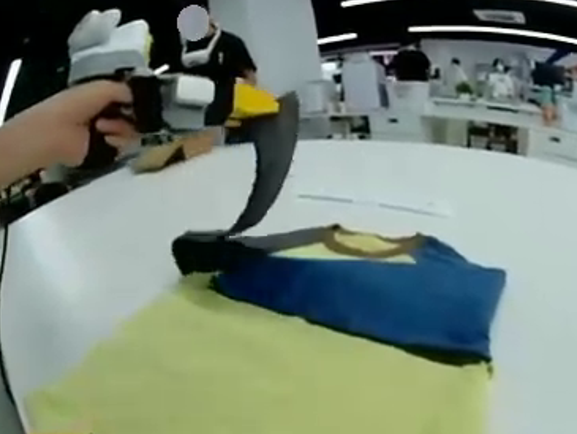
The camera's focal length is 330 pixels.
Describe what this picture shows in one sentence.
A hand holds a gripper device with a curved dark finger over a yellow-green and blue shirt on a white table, with people and workbenches in the background.
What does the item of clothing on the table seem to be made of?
It seems to be made of soft fabric.
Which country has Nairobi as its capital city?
Kenya
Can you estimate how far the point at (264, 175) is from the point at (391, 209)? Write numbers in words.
Eleven inches.
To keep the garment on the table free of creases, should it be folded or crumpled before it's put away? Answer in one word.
Folded
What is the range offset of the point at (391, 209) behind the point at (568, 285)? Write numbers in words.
Ten inches.
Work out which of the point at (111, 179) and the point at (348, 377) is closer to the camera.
The point at (348, 377).
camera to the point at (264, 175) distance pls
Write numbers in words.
Twelve inches.
